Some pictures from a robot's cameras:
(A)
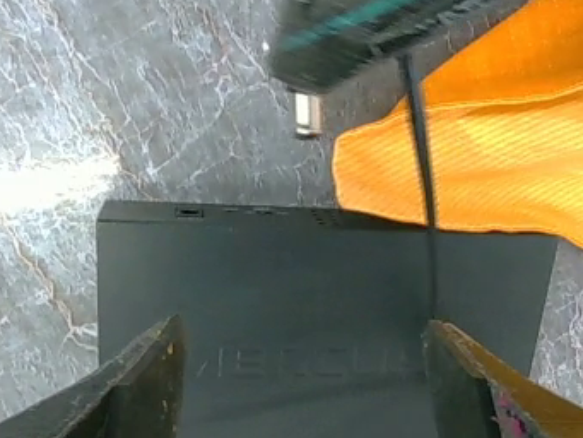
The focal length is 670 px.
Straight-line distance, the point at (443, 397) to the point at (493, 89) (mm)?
About 123 mm

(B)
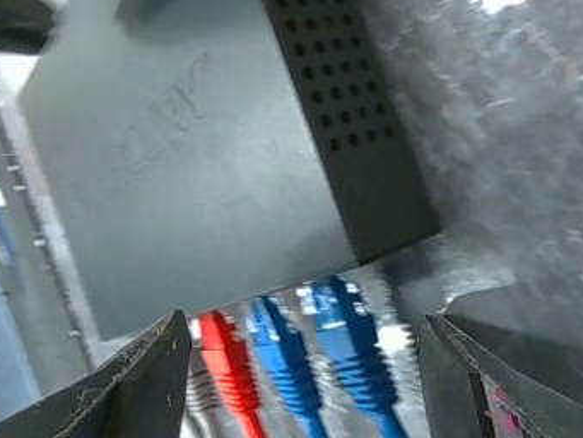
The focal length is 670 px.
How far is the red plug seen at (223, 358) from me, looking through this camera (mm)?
About 199 mm

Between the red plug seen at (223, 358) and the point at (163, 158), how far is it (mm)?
About 63 mm

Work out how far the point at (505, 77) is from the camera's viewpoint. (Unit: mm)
About 122 mm

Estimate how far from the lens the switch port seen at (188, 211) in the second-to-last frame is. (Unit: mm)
About 228 mm

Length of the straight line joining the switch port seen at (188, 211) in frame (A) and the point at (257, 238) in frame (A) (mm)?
About 27 mm

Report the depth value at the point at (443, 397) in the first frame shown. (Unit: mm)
About 131 mm

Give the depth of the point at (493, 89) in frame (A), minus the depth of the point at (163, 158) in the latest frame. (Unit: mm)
41 mm

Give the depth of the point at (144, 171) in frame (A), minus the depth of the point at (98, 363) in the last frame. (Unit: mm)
-114 mm

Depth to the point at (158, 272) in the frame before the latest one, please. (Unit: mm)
About 217 mm

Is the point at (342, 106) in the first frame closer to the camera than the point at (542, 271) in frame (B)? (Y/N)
N

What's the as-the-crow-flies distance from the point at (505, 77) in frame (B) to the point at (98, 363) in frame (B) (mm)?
About 283 mm

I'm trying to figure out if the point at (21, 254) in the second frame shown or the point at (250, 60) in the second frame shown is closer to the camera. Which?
The point at (250, 60) in the second frame shown

